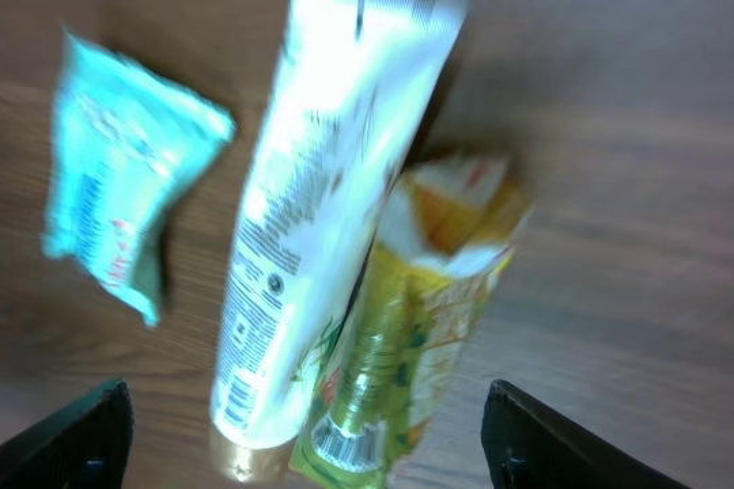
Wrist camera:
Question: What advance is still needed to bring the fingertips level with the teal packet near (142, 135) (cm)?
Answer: 11.8

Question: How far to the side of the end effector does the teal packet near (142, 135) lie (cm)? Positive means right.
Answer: -7.1

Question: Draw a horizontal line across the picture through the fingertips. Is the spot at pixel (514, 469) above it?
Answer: no

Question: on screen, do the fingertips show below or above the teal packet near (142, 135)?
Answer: below

